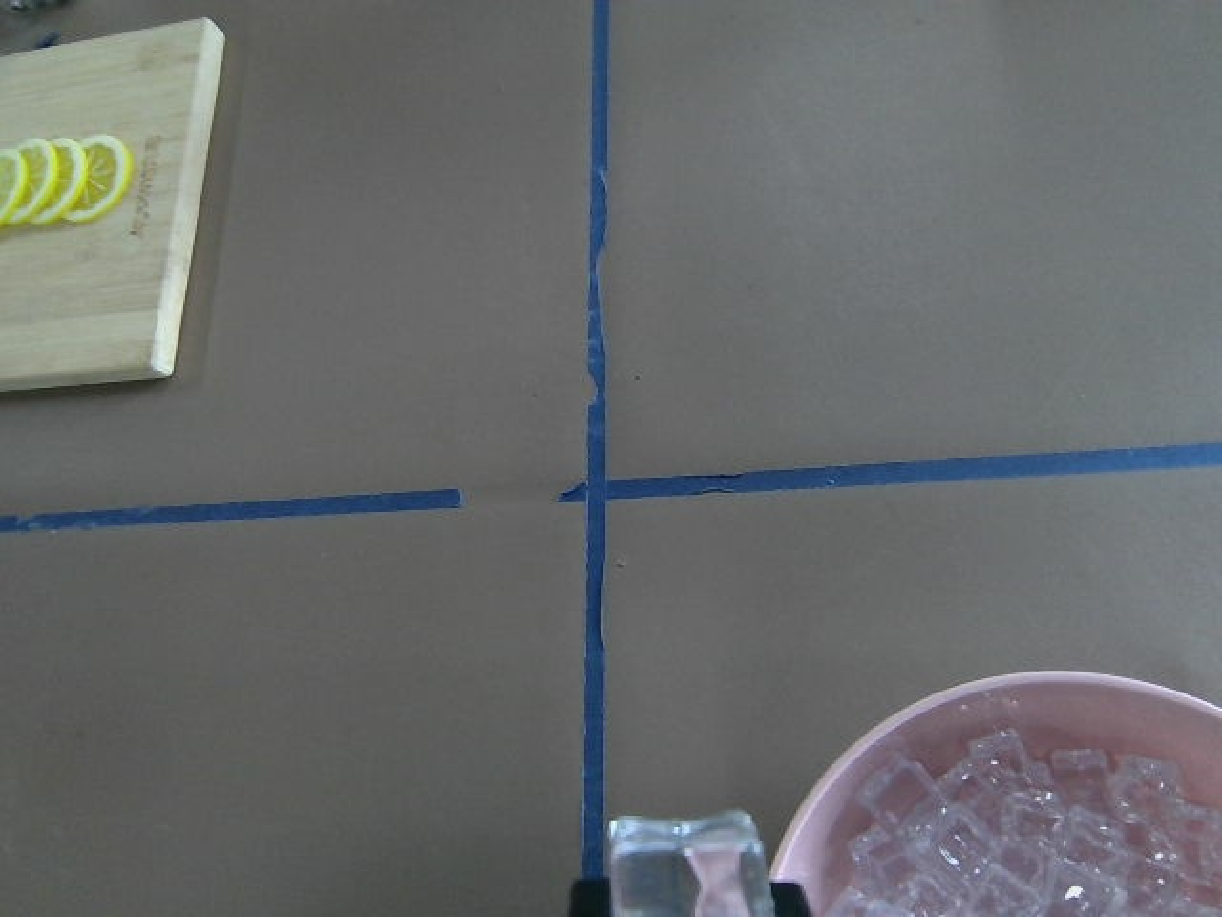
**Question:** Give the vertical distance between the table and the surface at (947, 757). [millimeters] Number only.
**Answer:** 39

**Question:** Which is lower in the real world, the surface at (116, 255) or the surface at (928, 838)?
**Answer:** surface at (116, 255)

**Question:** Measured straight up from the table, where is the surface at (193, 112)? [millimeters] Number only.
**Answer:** 16

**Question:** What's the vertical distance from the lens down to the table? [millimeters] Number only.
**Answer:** 418

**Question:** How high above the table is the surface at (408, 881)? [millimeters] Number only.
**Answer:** 0

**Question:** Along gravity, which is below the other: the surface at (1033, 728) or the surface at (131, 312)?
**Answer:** surface at (131, 312)

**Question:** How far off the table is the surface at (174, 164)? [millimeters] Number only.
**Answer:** 17

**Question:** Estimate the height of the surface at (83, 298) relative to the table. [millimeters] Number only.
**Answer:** 17

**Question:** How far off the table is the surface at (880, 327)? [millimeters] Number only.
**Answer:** 0

